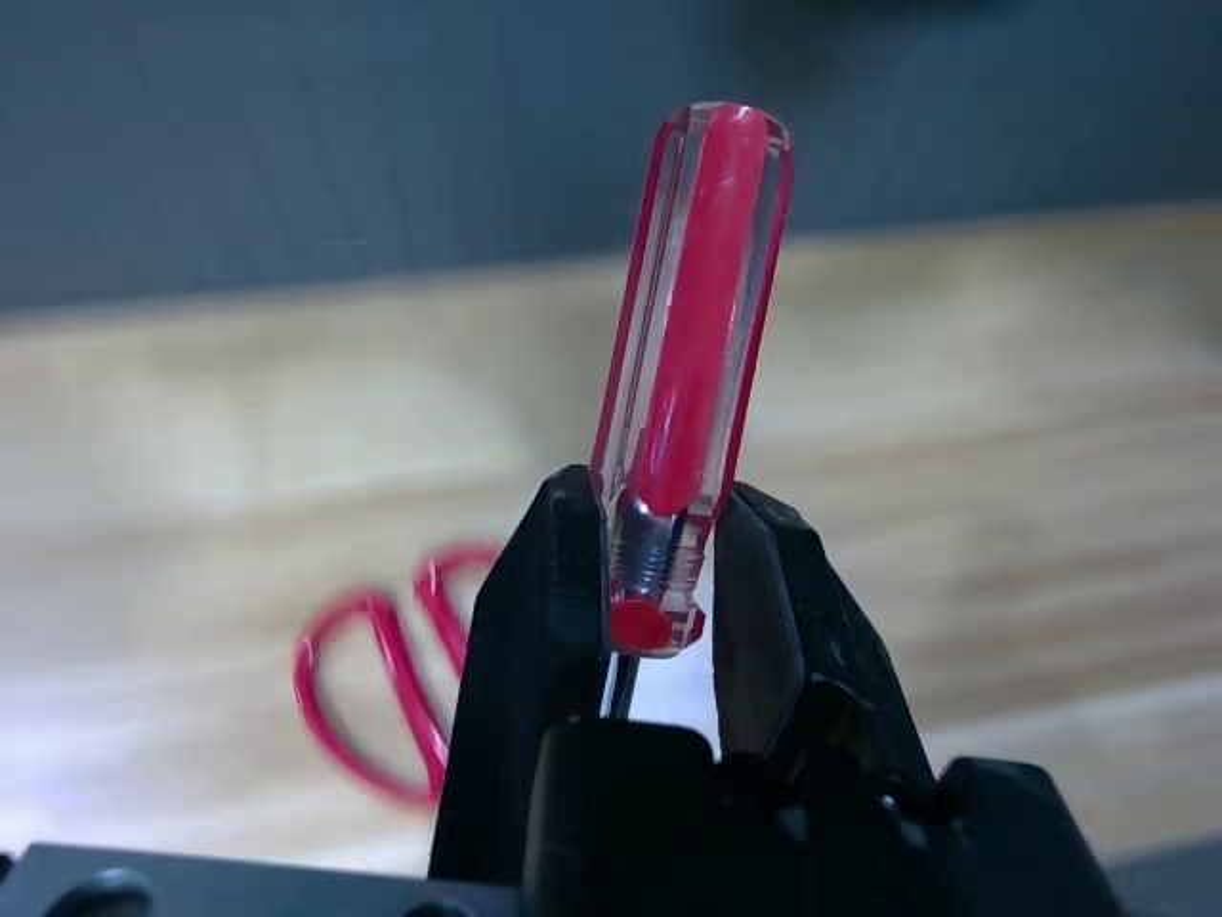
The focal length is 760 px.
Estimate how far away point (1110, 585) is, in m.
0.310
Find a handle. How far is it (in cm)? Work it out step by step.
Location: (688, 344)
Edge pixels: (611, 366), (750, 394)
Span in pixels = √((750 - 611)² + (394 - 366)²) = 142 px
True span ≈ 2.4 cm
Distance = focal length · true span / span in pixels = 760 · 2.4 / 142 = 12.8 cm
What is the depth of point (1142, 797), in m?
0.274
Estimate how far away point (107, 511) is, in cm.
32.6
